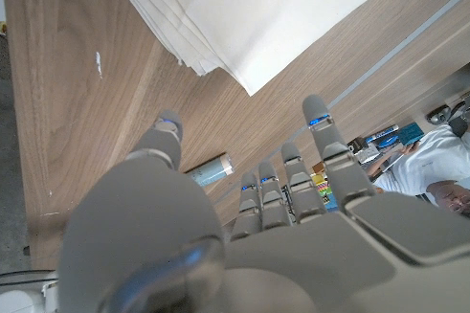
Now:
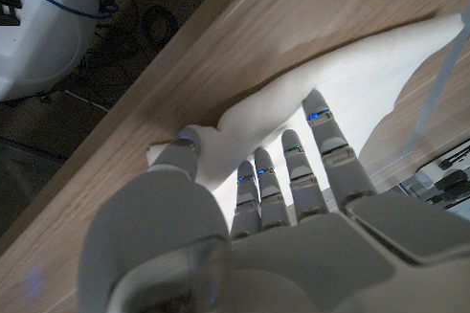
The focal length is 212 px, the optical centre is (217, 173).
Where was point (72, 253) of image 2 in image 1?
[79, 93]
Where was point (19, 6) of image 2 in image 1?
out of view
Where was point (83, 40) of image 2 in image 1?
out of view
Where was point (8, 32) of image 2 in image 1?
out of view
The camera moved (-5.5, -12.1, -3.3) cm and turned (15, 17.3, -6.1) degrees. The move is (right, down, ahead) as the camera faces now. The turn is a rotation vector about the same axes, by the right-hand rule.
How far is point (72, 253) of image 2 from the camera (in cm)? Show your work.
In image 1: (79, 93)
Lens distortion: small, but non-square pixels can throw off triangulation
Estimated depth ≈ 22.6 cm
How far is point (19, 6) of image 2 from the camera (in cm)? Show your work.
In image 1: out of view, so can't triangulate
Estimated depth ≈ 46.3 cm
